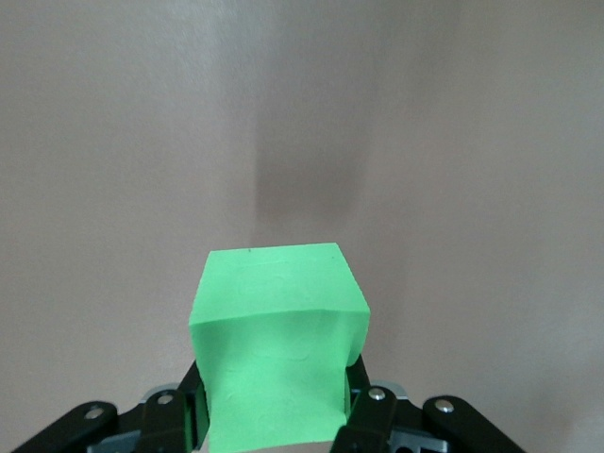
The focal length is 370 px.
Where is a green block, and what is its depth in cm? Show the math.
Position in the image: (279, 320)
Endpoints: (196, 355), (365, 334)
Size in pixels = sqrt((365 - 196)^2 + (355 - 334)^2) = 170 px
Real size: about 5.8 cm
Depth = focal length * real size / size in pixels = 370 * 5.8 / 170 = 12.6 cm
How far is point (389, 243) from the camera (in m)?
0.269
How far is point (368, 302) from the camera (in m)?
0.280
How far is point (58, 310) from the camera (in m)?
0.259
